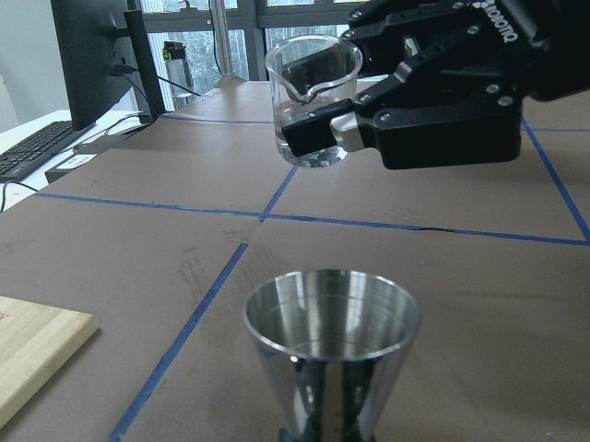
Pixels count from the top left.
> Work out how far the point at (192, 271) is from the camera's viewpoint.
19.2 in
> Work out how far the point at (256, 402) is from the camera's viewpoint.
13.1 in
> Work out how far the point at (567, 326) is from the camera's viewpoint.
15.1 in
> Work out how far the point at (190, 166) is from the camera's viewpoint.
30.0 in
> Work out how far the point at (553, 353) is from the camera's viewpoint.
14.1 in
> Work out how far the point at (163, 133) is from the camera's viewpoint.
36.7 in
